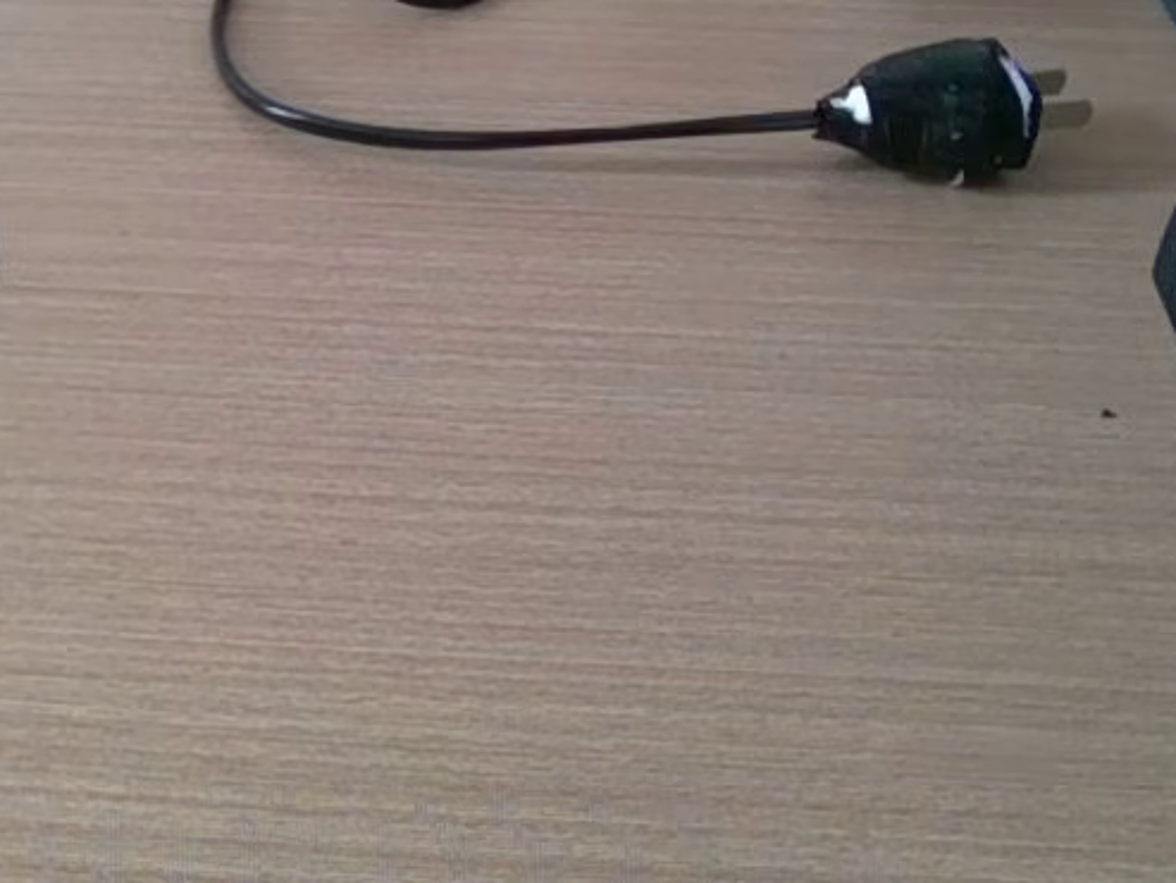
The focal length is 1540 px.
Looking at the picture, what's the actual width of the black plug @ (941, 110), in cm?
approximately 2.8 cm

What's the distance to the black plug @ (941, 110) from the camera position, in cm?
approximately 30.4 cm

